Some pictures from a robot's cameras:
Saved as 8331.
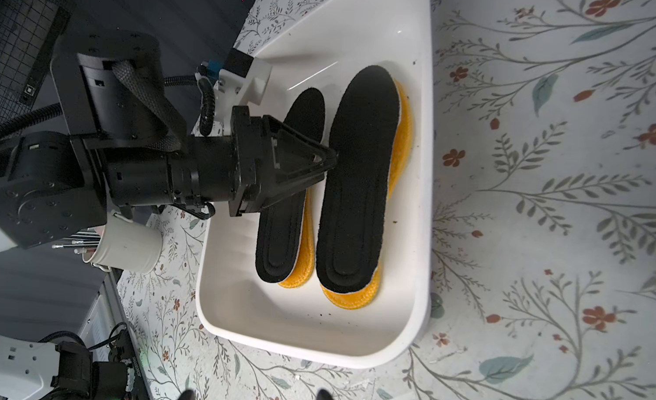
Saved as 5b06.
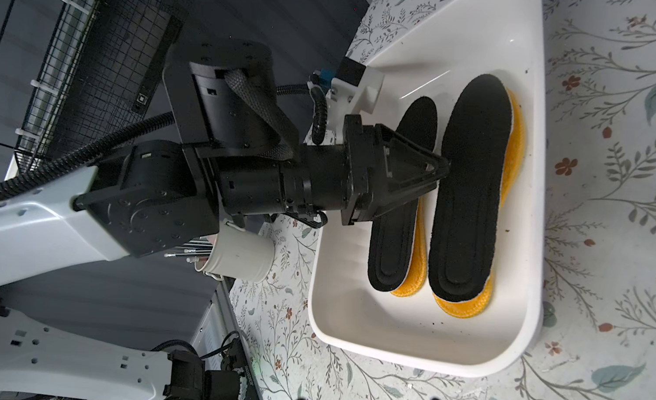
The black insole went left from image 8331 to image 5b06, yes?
no
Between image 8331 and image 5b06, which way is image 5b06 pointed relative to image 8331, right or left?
left
